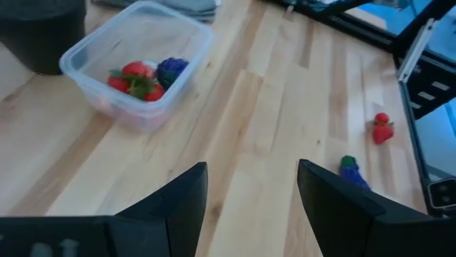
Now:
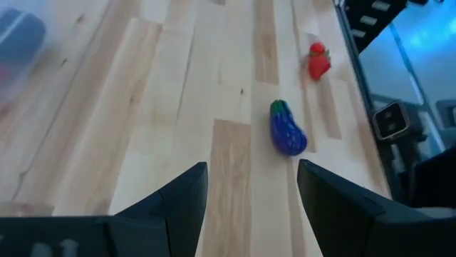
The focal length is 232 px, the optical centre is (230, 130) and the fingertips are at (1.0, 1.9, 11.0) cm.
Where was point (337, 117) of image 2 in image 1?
[394, 179]
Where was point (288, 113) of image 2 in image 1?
[356, 169]
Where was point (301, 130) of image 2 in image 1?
[367, 186]
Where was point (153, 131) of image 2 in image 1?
[253, 159]
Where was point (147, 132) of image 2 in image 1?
[250, 158]
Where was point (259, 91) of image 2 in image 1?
[332, 145]
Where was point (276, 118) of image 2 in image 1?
[345, 170]
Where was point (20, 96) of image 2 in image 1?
[171, 116]
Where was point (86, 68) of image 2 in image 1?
[211, 102]
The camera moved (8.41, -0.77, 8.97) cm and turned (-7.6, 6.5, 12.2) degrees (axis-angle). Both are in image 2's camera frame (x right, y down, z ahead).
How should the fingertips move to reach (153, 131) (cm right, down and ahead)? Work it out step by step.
Match in image 1: (253, 159)
Lens distortion: small
With the camera's turn undone = (253, 159) rotated by (7.6, -6.5, -12.2) degrees = (229, 126)
Parallax in x = 229 - 153 = 76 px
Pixels from centre = 229 - 230 = -1 px
Depth = (focal length · move right - pixels from centre · move ahead) / parallax = (232 · 8.41 - (-1) · 8.97) / 76 = (1951.12 - (-8.97)) / 76 = 1960.09 / 76 = 25.8 cm
Right of the camera = (x - centre x) · depth / focal length = (153 - 230) · 25.8 / 232 = -8.6 cm
Down from the camera = (y - centre y) · depth / focal length = (131 - 130) · 25.8 / 232 = 0.1 cm
From the fingertips = (right, down, depth) - fingertips = (-8.6, 0.1, 25.8) - (1.0, 1.9, 11.0) = (-9.6, -1.8, 14.8) cm
Would the fingertips close on that exact spot? no
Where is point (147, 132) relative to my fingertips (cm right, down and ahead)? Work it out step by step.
Match in image 1: (250, 158)
Lens distortion: small
With the camera's turn undone = (250, 158) rotated by (7.6, -6.5, -12.2) degrees = (226, 125)
Parallax in x = 226 - 147 = 79 px
Pixels from centre = 226 - 230 = -4 px
Depth = (focal length · move right - pixels from centre · move ahead) / parallax = (232 · 8.41 - (-4) · 8.97) / 79 = (1951.12 - (-35.88)) / 79 = 1987 / 79 = 25.2 cm
Right of the camera = (x - centre x) · depth / focal length = (147 - 230) · 25.2 / 232 = -9.0 cm
Down from the camera = (y - centre y) · depth / focal length = (132 - 130) · 25.2 / 232 = 0.2 cm
From the fingertips = (right, down, depth) - fingertips = (-9.0, 0.2, 25.2) - (1.0, 1.9, 11.0) = (-10.0, -1.7, 14.2) cm
Would the fingertips close on that exact spot? no
